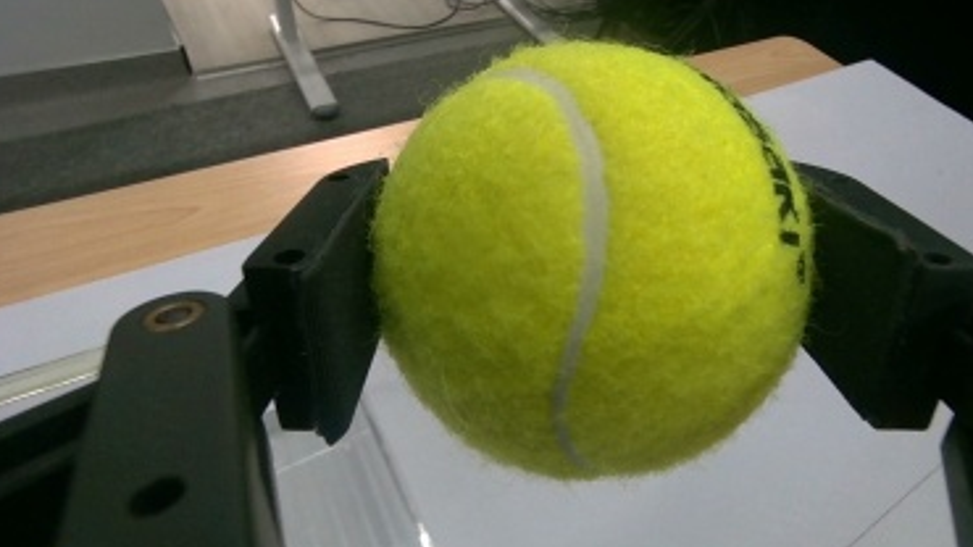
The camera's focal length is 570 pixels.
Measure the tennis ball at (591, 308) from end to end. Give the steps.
Real size: about 6.7 cm
Edges: (591, 43), (591, 477)
Size in the image = 477 - 43 = 434 px
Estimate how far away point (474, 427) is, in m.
0.09
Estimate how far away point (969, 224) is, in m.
0.44
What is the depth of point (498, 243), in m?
0.08
